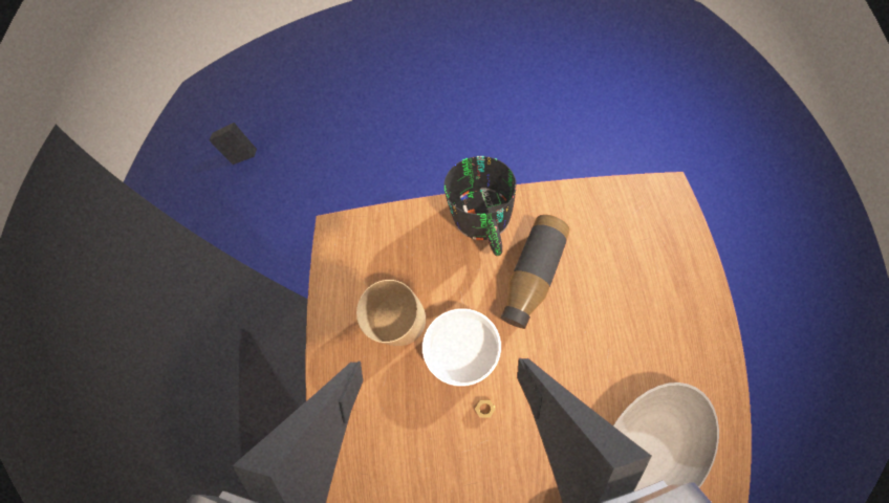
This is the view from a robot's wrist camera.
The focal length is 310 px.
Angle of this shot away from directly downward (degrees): 25
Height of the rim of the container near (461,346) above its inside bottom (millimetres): 35
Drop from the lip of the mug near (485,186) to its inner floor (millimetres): 66
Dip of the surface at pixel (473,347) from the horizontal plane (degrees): 0
